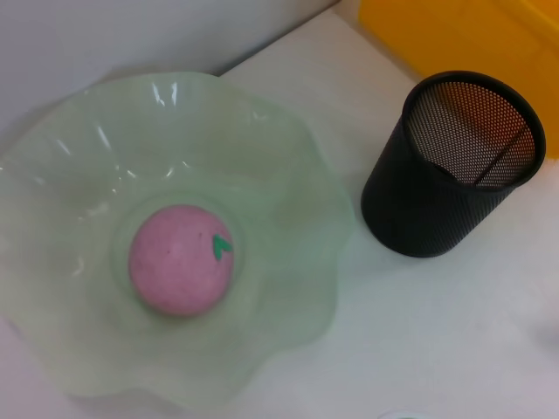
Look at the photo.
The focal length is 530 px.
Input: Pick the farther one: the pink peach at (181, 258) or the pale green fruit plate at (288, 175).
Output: pale green fruit plate
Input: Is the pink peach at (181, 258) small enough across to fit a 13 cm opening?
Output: Yes.
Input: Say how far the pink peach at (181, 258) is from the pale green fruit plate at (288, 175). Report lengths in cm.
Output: 10.5
